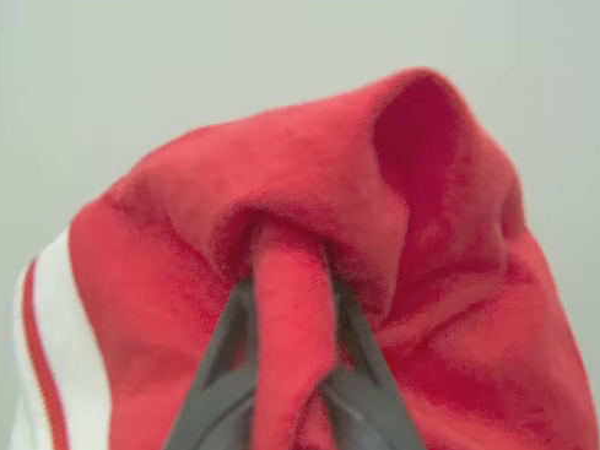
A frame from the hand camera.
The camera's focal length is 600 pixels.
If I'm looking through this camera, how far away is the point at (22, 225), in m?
0.505
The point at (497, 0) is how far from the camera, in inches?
17.6
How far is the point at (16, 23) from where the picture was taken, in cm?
48.5
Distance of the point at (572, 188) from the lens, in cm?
45.4
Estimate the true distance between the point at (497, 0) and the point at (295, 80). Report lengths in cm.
16.0
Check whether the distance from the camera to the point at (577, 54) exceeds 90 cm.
No
